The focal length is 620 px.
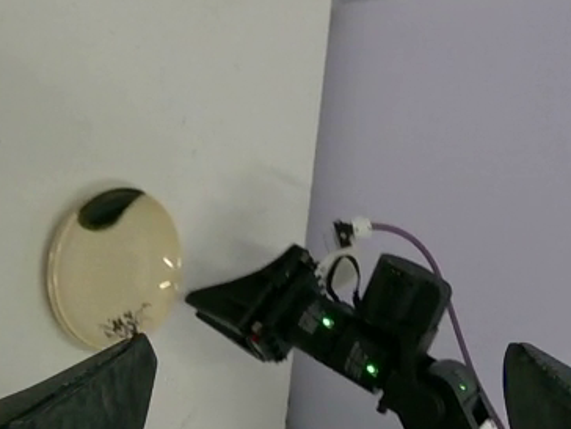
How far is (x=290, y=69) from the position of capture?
2.877ft

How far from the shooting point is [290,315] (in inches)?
22.19

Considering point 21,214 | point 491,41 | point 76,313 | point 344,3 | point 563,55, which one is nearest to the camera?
point 21,214

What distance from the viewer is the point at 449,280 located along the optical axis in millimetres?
852

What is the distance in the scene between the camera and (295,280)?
0.57 m

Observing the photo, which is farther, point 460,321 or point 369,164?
point 369,164

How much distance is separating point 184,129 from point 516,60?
0.48 meters

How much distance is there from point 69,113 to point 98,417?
486 millimetres

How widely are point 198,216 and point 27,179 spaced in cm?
21.7

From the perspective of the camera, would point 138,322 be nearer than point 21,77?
No

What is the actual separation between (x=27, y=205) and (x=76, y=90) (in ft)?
0.37

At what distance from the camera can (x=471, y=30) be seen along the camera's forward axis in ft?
2.94

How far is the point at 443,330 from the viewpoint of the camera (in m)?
0.84

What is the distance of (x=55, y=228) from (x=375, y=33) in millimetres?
616

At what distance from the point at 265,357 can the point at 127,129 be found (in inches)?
10.13

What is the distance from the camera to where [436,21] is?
926 millimetres

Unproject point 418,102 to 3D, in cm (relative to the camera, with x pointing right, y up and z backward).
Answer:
(19.8, 16.5, -91.9)

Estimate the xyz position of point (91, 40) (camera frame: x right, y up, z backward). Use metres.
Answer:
(-0.171, 0.153, -0.585)

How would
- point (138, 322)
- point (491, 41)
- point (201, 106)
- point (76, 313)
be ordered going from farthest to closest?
point (491, 41), point (201, 106), point (138, 322), point (76, 313)

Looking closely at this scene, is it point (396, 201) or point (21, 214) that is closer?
point (21, 214)

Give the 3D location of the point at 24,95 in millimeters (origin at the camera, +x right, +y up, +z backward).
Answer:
(-208, 94, -529)

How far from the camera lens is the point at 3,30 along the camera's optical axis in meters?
0.51

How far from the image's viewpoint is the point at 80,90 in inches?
22.62
